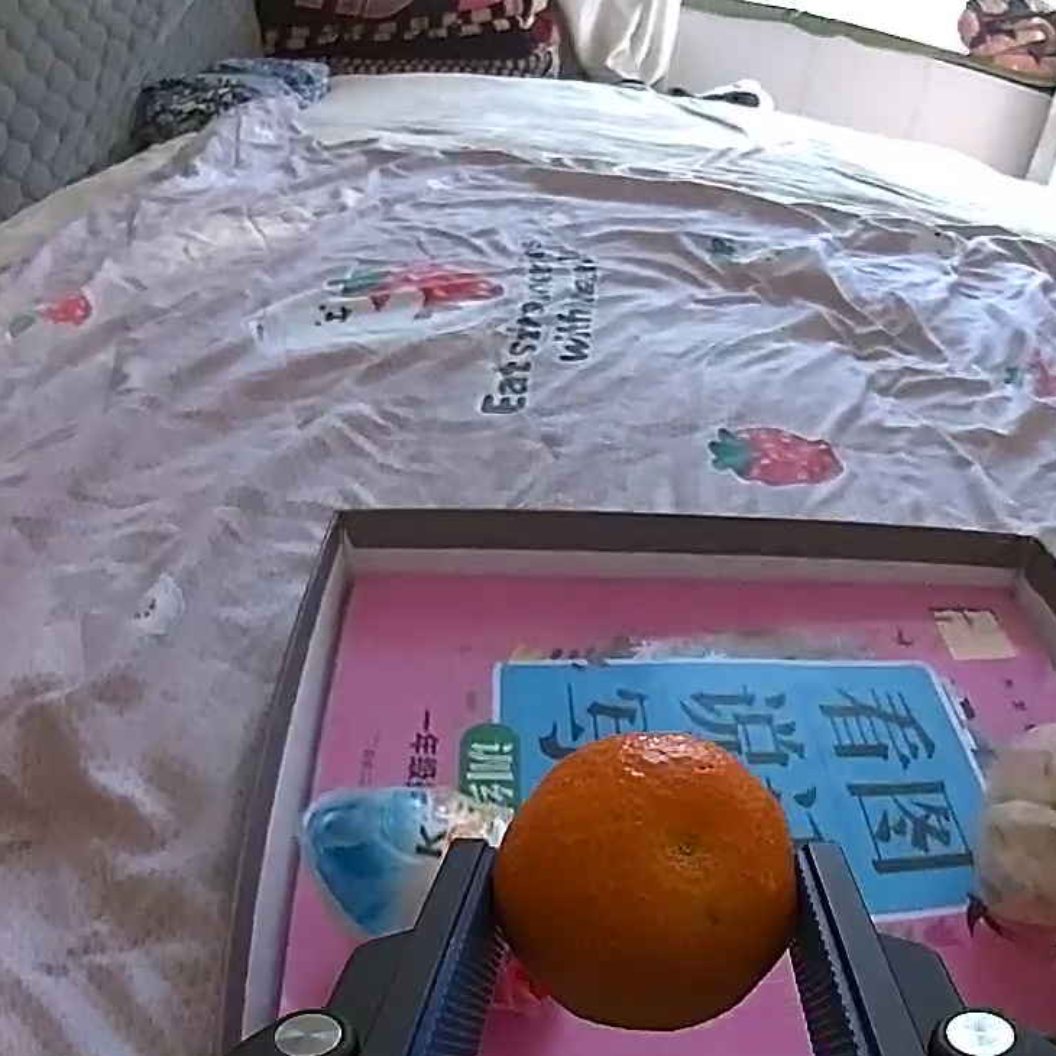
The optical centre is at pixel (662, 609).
Along the camera axes (x right, y down, z forward), how far is the blue-and-white wrapped sweet from the camera in each direction? Give signed values in cm. Answer: (-6.3, 5.0, 18.5)
